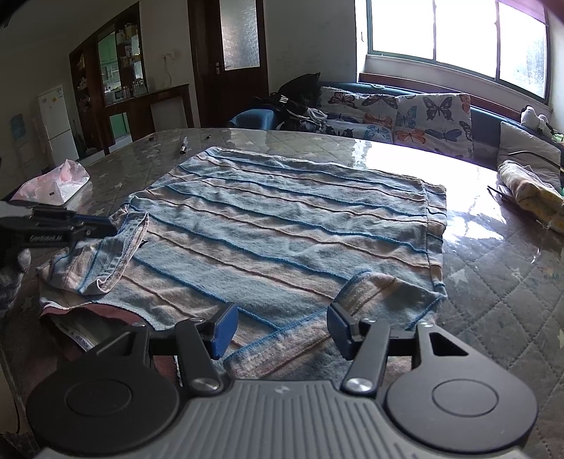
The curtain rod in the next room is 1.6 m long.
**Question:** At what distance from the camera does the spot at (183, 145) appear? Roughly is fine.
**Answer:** That's 542 millimetres.

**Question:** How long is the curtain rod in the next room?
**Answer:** The curtain rod in the next room is 1.6 m long.

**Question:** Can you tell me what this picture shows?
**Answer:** A striped piece of fabric is spread out on a shiny grey surface in a room, with black gripper parts in the foreground.

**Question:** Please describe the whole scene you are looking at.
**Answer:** In front of you, a greyish striped cloth item with blue and brown lines lies on a shiny grey surface, with black gripper parts at the bottom edge and another black device at the left. Behind it are cushions with a butterfly pattern, a bright window and a dark wooden door. A yellowish cloth lies at the right and a pink and white item sits at the left.

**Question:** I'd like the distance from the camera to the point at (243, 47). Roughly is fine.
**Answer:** Maybe 2241 millimetres.

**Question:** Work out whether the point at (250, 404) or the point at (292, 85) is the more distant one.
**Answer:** The point at (292, 85) is farther.

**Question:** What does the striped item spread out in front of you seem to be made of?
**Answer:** It seems to be made of soft woven or knitted fabric.

